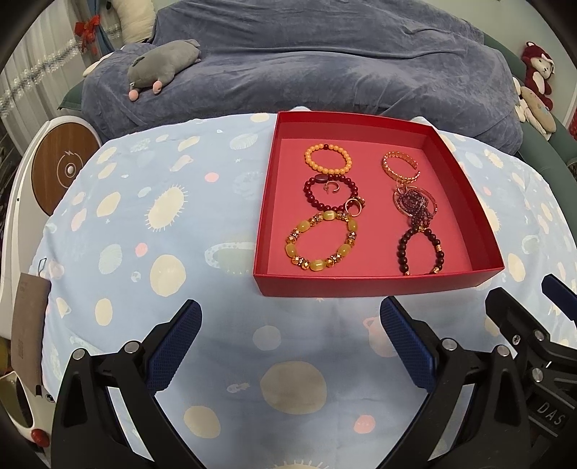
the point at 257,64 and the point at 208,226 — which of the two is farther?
the point at 257,64

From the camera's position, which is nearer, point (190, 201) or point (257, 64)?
point (190, 201)

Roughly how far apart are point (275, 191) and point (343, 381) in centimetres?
20.8

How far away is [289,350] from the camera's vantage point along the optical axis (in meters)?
0.165

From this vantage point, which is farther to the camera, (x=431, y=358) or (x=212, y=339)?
(x=212, y=339)

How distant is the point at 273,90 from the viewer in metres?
0.662

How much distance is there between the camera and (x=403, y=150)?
0.296 m

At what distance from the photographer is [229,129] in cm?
33.8

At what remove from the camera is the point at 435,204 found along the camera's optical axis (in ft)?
0.775

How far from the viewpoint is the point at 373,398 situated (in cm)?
13.7

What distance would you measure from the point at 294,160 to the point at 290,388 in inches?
10.26

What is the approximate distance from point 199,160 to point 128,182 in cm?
13.3

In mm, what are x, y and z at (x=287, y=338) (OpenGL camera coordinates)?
(-1, -86, -170)

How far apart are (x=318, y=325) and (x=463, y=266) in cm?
17.8

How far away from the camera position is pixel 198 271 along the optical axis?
0.204m

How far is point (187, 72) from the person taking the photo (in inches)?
27.87

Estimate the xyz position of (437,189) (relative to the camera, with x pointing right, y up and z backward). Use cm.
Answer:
(20.5, 6.1, -25.2)

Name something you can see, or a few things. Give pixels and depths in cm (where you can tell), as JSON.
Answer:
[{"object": "yellow stone bracelet", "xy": [321, 240]}, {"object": "blue patterned cloth", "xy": [144, 224], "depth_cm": 23.9}, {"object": "orange bead bracelet", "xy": [327, 159]}, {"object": "red box", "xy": [375, 286], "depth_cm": 16.0}]
